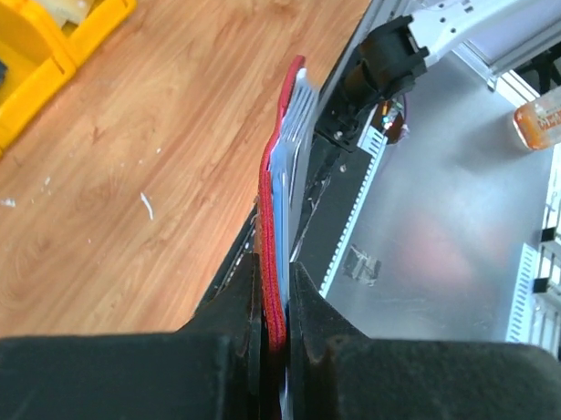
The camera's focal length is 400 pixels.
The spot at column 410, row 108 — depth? 68.4 centimeters
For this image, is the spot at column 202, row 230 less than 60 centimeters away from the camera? yes
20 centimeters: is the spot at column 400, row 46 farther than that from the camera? yes
